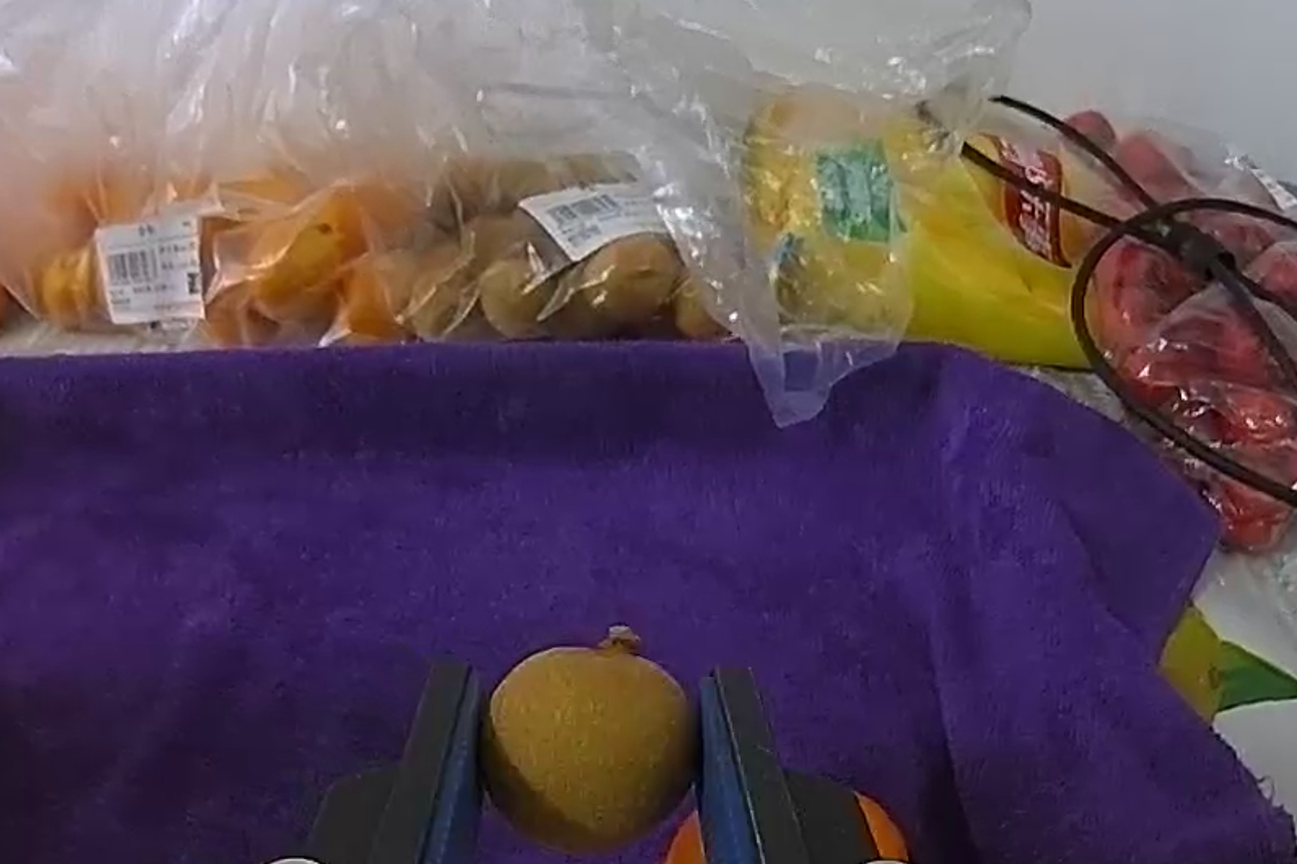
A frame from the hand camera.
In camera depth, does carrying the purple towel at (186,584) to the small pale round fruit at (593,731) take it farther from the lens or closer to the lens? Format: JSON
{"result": "closer"}
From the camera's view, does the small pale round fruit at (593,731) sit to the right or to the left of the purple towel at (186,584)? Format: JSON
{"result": "right"}
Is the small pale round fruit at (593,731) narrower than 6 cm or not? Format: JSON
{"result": true}
